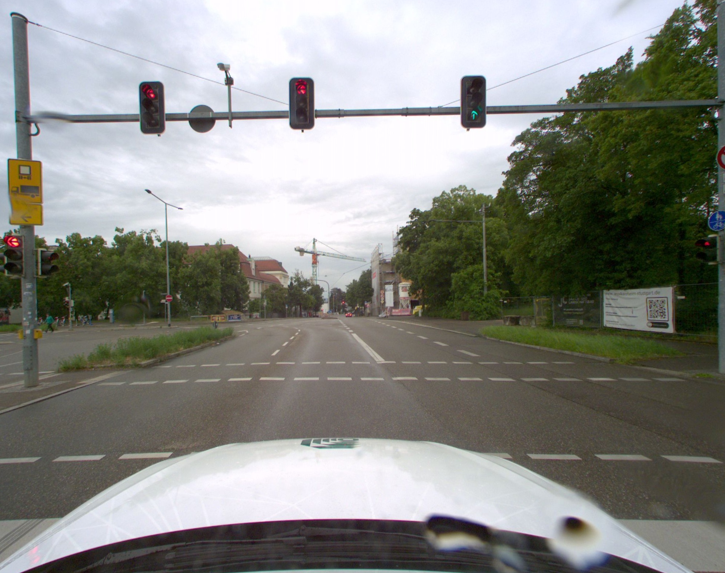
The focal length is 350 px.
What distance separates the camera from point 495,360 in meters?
10.4

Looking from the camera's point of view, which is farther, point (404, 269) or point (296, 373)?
point (404, 269)

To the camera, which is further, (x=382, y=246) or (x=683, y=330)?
(x=382, y=246)

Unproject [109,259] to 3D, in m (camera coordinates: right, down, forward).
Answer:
(-41.02, -4.40, 53.47)

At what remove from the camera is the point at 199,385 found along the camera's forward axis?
660 centimetres

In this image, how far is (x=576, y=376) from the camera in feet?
27.0

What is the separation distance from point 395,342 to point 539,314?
1453cm

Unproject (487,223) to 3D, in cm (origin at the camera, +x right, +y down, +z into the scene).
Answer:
(1304, -658, 3985)

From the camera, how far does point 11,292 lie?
45.7m

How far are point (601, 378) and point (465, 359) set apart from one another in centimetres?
325

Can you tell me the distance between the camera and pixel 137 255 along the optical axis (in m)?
47.3

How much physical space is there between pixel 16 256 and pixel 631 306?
245ft

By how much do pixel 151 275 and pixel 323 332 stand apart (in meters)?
37.4

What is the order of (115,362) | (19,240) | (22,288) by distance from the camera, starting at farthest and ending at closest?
1. (19,240)
2. (22,288)
3. (115,362)

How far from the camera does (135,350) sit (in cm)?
989

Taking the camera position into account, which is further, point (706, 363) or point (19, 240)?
point (19, 240)

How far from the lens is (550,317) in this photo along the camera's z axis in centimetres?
2186

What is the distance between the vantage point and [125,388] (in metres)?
6.59

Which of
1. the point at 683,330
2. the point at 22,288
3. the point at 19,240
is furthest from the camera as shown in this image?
the point at 19,240

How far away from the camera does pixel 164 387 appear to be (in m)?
6.48

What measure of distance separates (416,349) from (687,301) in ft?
42.0

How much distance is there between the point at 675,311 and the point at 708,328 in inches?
83.5

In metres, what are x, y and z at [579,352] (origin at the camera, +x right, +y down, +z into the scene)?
(6.54, 2.02, 11.56)
